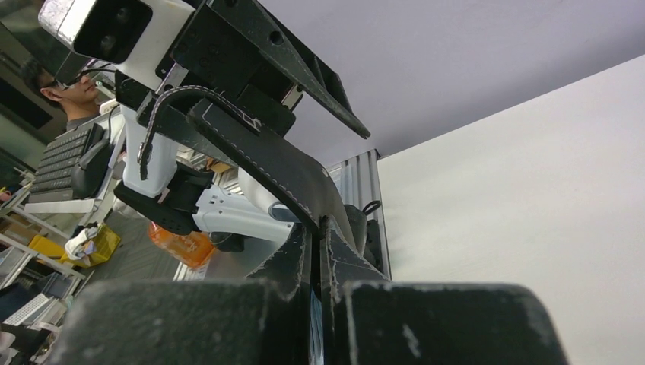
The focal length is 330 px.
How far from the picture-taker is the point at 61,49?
21.46 inches

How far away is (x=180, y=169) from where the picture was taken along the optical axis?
51.8cm

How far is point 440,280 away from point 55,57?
2.490ft

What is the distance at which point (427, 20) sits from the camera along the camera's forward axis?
578 millimetres

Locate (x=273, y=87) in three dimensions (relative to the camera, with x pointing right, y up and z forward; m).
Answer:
(-0.035, 0.071, 0.242)

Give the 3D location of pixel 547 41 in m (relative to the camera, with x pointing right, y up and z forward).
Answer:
(0.410, 0.258, 0.590)

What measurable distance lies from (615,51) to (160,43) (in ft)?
2.50

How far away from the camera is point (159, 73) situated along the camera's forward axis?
0.21 meters

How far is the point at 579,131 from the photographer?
0.53m

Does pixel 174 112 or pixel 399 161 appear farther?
pixel 399 161

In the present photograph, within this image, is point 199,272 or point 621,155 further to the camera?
point 199,272

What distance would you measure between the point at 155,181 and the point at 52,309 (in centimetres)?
309.5

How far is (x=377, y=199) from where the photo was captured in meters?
0.67

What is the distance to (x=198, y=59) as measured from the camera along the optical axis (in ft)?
0.67

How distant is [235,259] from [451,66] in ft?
2.06

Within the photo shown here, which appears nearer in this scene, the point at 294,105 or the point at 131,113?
the point at 294,105

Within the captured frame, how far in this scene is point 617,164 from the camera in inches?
18.20

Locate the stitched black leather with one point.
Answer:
(258, 152)
